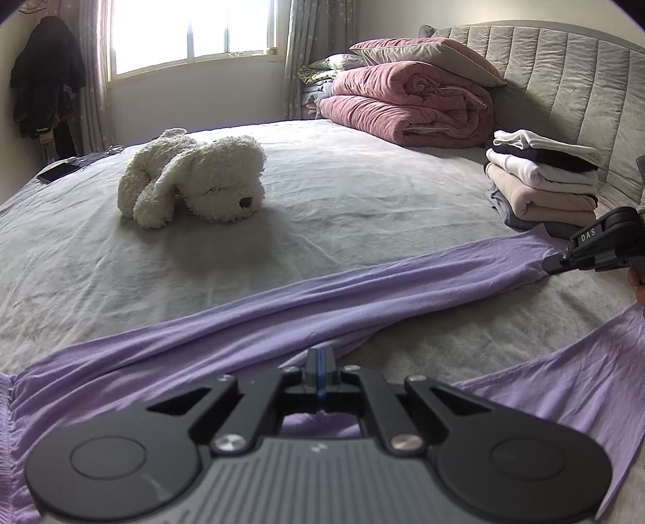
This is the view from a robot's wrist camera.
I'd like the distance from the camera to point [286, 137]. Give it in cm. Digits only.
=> 95.1
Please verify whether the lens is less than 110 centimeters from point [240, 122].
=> No.
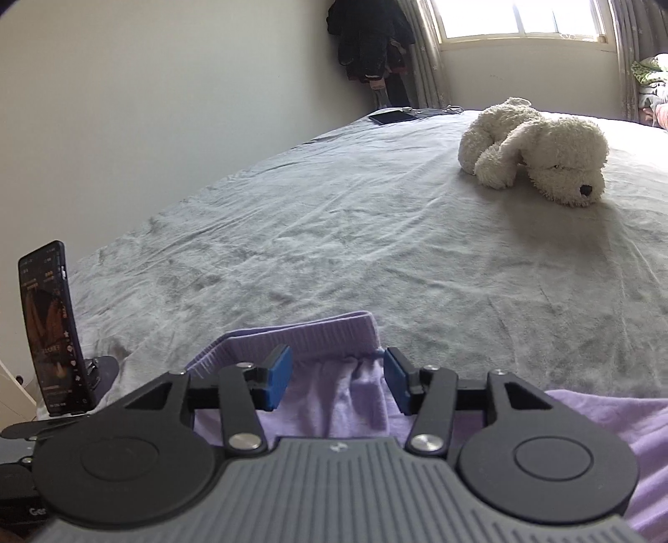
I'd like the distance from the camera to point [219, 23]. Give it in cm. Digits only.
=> 123.4
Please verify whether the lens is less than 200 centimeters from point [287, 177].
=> Yes.
